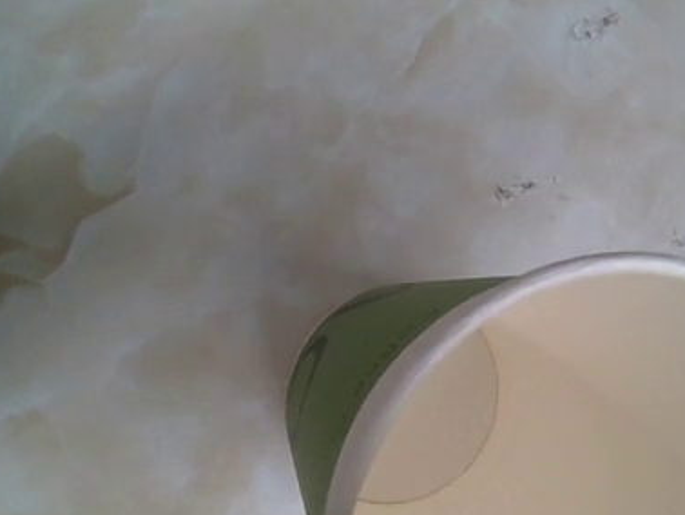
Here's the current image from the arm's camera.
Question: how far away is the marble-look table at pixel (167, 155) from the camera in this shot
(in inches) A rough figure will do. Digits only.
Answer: 8

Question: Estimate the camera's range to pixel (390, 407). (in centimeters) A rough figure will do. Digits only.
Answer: 9

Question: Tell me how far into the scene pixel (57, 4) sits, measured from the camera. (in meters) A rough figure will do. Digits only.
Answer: 0.19

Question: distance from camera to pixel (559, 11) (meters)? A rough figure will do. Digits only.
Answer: 0.21

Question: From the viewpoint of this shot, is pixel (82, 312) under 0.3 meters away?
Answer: yes

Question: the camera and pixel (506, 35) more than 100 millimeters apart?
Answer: yes

